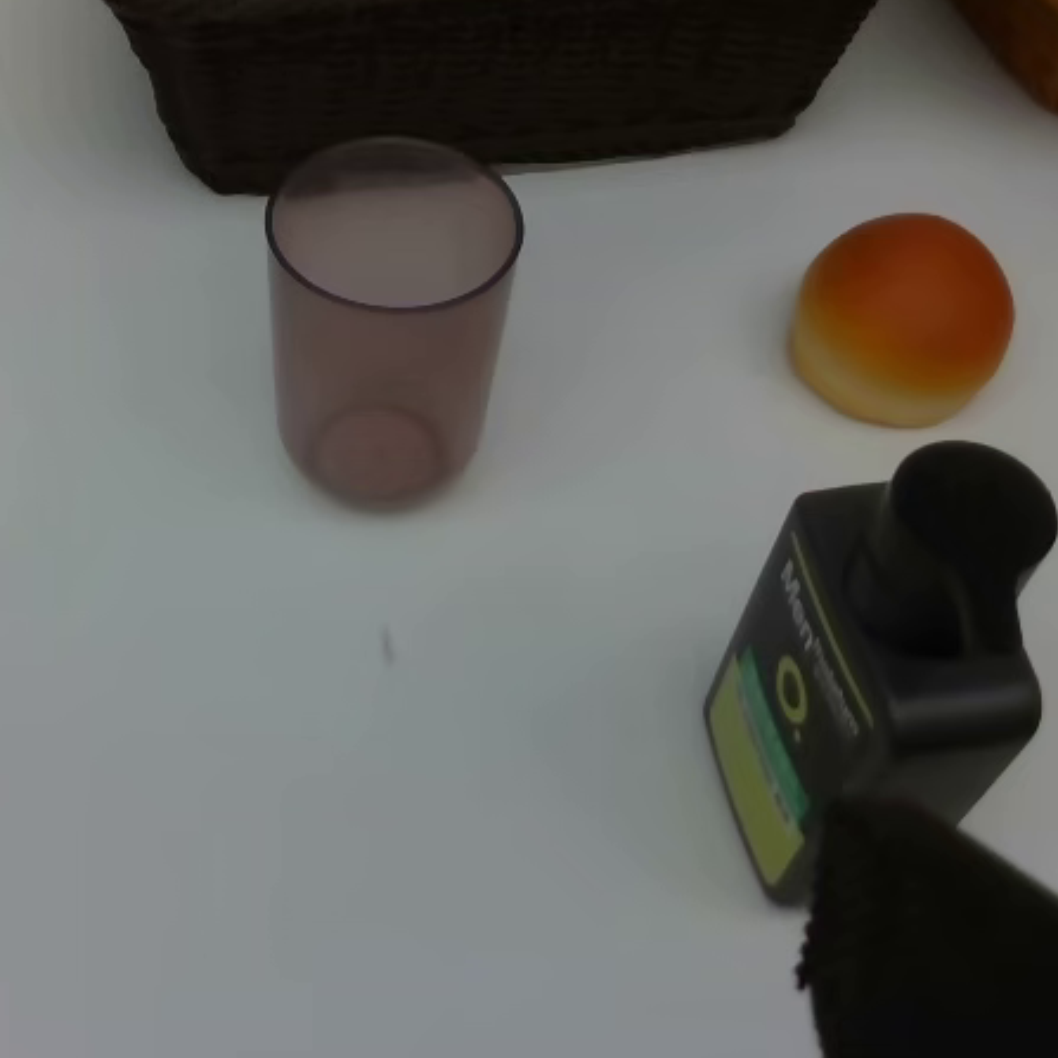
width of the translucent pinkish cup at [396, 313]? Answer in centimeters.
Around 6.1cm across.
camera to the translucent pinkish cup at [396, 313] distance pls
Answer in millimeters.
Somewhere near 353mm.
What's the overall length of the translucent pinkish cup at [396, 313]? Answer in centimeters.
That's around 10.6cm.
